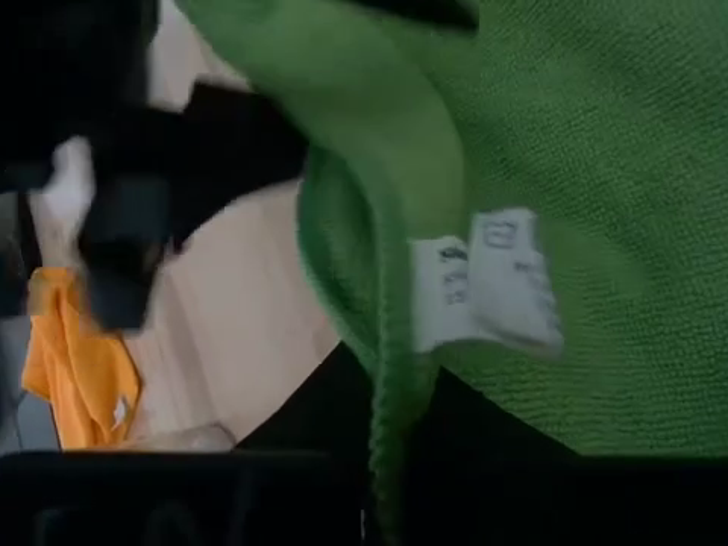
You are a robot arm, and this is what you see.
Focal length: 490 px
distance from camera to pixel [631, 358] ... 142 mm
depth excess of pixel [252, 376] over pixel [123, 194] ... 153 mm
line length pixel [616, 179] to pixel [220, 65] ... 220 mm
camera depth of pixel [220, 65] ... 275 mm
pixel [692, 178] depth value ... 136 mm
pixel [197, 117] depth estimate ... 143 mm
